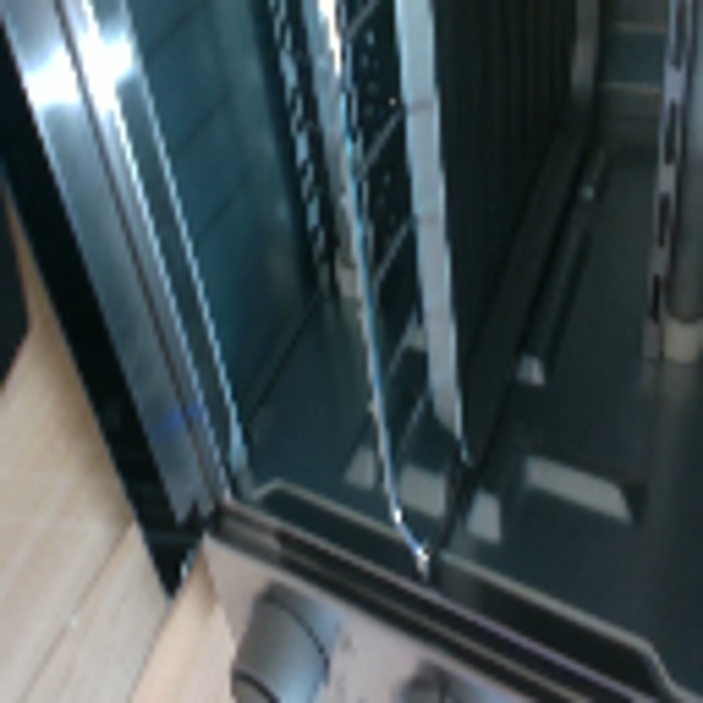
- the silver knob at pixel x=282, y=650 z-depth: 24.6 cm.
- range to point x=639, y=370: 25.2 cm.
- viewer distance to point x=41, y=447: 21.7 cm.
- more distant: point x=590, y=211 or point x=68, y=431: Point x=590, y=211.
